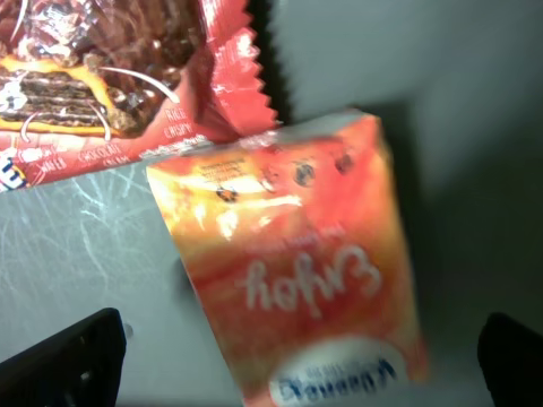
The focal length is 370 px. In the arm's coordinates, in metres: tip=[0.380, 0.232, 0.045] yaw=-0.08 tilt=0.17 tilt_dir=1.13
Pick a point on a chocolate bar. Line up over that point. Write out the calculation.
Chocolate bar: at (78, 61)
Going straight down, the gripper lands at: (305, 333)
Offset right in the picture ≈ -0.051 m
Offset up in the picture ≈ 0.066 m
Picture right, in the arm's axes = (cos(yaw), sin(yaw)) = (cos(-0.08), sin(-0.08)) = (0.997, -0.080)
Picture up, in the arm's axes = (-sin(yaw), cos(yaw)) = (0.080, 0.997)
Move = offset right × picture right + offset up × picture up = -0.051 × (0.997, -0.080) + 0.066 × (0.080, 0.997) = (-0.046, 0.070) m
Target = tip + move = (0.380, 0.232) + (-0.046, 0.070) = (0.334, 0.302) m
Distance to move = √((-0.046)² + 0.070²) = 0.084 m
Lined up already (within 0.02 m)? 0.084 ≥ 0.02, so no
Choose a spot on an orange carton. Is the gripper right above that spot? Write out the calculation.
Orange carton: at (277, 205)
Going straight down, the gripper lands at: (305, 333)
Offset right in the picture ≈ -0.007 m
Offset up in the picture ≈ 0.037 m
Picture right, in the arm's axes = (cos(yaw), sin(yaw)) = (cos(-0.08), sin(-0.08)) = (0.997, -0.080)
Picture up, in the arm's axes = (-sin(yaw), cos(yaw)) = (0.080, 0.997)
Move = offset right × picture right + offset up × picture up = -0.007 × (0.997, -0.080) + 0.037 × (0.080, 0.997) = (-0.004, 0.037) m
Target = tip + move = (0.380, 0.232) + (-0.004, 0.037) = (0.376, 0.269) m
Distance to move = √((-0.004)² + 0.037²) = 0.037 m
Lined up (within 0.02 m)? 0.037 ≥ 0.02, so no
